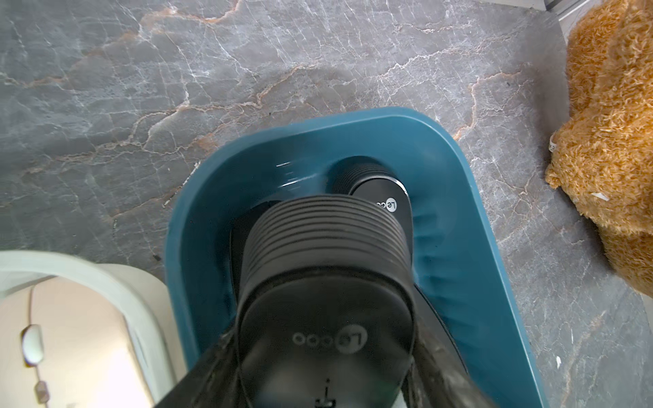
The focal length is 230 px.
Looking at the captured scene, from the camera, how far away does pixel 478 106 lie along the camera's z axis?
0.24 metres

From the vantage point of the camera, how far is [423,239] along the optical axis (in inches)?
6.73

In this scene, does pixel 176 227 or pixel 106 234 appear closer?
pixel 176 227

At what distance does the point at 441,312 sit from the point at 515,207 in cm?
14.9

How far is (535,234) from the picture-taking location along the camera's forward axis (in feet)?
0.80

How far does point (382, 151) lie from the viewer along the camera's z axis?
15.5 centimetres

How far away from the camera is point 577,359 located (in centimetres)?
24.0

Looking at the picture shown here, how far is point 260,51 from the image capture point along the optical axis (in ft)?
0.59

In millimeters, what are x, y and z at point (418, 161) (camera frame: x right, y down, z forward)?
(63, -21, 155)

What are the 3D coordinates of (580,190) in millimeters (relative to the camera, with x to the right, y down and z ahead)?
(269, -4, 241)

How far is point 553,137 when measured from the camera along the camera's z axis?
0.26 meters

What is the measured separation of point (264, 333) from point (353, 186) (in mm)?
98

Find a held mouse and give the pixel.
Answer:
(325, 269)

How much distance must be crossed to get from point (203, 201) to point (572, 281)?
0.37m

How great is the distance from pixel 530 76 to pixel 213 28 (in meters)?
0.36

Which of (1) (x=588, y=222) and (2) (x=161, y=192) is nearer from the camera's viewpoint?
(2) (x=161, y=192)

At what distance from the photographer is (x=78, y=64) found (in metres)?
0.14

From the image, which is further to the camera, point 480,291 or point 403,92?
point 403,92
